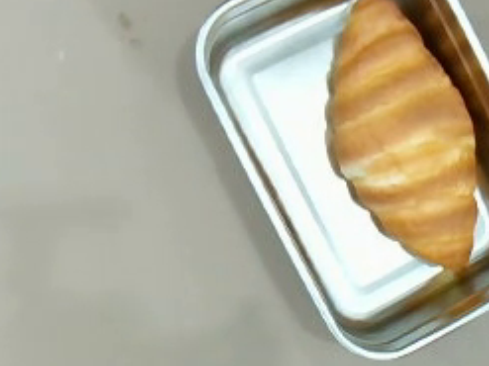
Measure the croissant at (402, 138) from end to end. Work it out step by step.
Actual size ≈ 12.3 cm
Opposite edges: (338, 42), (472, 243)
Apparent size = √((472 - 338)² + (243 - 42)²) = 242 px
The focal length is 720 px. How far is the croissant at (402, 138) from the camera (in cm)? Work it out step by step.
Distance from the camera = focal length · actual size / apparent size = 720 · 12.3 / 242 = 36.6 cm
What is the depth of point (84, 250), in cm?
36.3
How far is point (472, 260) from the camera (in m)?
0.383
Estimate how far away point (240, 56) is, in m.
0.363
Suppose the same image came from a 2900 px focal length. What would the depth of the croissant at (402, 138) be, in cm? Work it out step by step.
Distance from the camera = focal length · actual size / apparent size = 2900 · 12.3 / 242 = 147.4 cm
